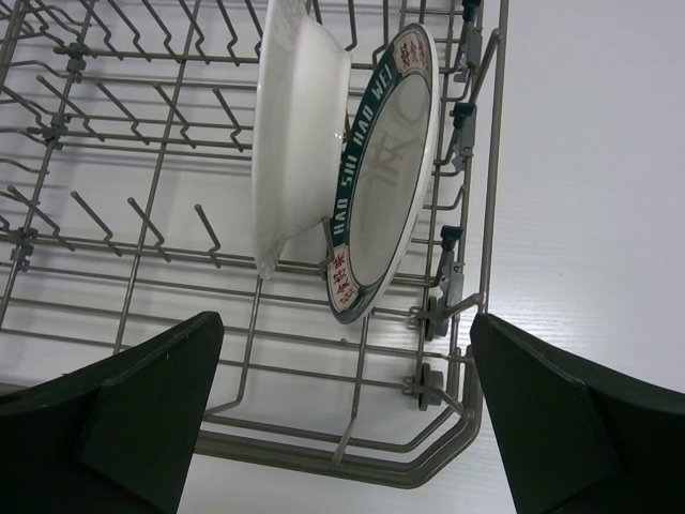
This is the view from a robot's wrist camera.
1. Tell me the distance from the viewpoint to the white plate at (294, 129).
205 mm
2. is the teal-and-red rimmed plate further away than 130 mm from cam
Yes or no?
Yes
